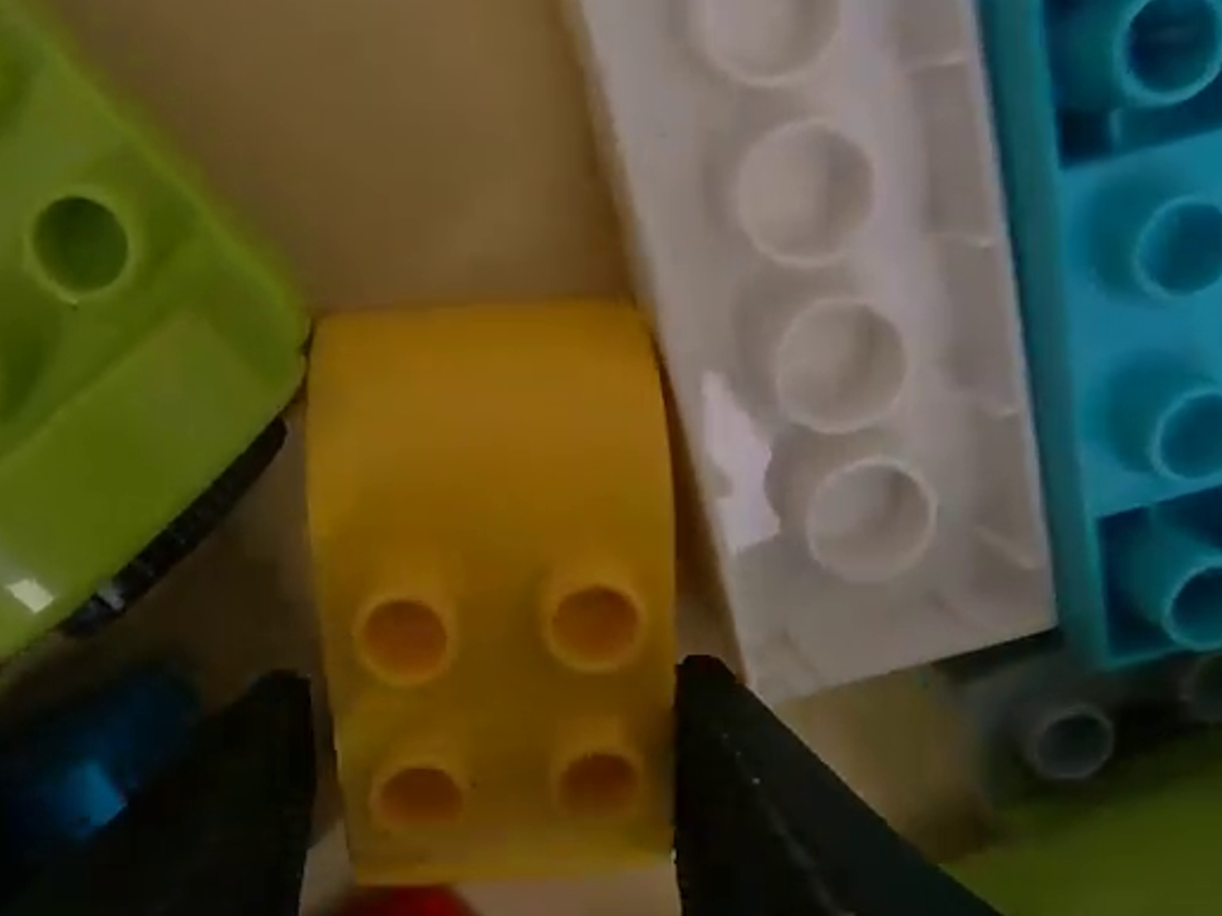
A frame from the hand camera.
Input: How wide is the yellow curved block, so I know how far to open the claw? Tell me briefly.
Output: It's about 3.2 centimetres across.
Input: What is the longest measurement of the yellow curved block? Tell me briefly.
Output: That's around 5.6 centimetres.
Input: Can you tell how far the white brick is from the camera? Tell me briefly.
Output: About 8.1 centimetres.
